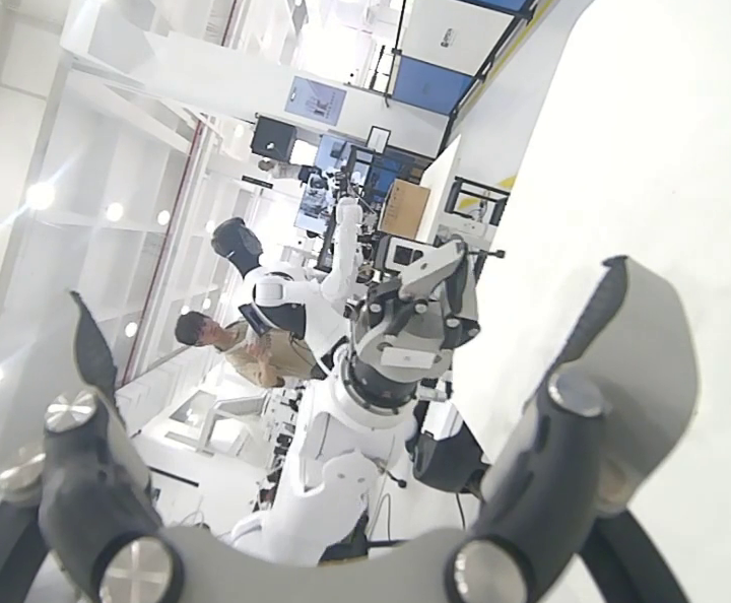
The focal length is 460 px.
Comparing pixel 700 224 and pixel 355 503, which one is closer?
pixel 700 224

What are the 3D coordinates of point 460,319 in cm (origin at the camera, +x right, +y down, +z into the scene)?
(6.5, 1.0, 31.6)

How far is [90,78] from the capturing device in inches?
126.08

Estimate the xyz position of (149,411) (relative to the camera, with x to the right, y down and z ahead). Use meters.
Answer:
(-2.324, 1.147, 4.923)

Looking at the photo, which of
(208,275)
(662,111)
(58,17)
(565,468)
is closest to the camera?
(565,468)

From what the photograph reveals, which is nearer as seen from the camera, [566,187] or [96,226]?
[566,187]

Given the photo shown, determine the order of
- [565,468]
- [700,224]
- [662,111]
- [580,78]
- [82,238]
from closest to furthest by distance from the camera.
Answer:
1. [565,468]
2. [700,224]
3. [662,111]
4. [580,78]
5. [82,238]

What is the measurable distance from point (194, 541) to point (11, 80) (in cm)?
369.1

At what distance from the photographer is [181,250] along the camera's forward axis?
4.859m

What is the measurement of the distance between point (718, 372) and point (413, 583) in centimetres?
25.2

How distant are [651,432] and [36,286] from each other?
14.042ft

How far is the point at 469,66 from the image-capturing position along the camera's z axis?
4036mm

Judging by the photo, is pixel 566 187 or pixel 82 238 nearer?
pixel 566 187

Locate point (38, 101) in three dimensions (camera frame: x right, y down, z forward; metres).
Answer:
(-2.084, -1.284, 2.704)

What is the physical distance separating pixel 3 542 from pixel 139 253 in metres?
4.874

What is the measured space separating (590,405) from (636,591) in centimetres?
3.5

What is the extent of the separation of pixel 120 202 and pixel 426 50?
10.387 ft

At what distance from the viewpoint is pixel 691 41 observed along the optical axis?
32.4cm

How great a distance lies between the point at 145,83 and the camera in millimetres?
3301

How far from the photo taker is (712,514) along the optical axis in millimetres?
234

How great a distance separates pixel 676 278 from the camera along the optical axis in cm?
29.0

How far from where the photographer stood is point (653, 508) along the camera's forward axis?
0.886 feet

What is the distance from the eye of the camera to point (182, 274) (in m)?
4.953
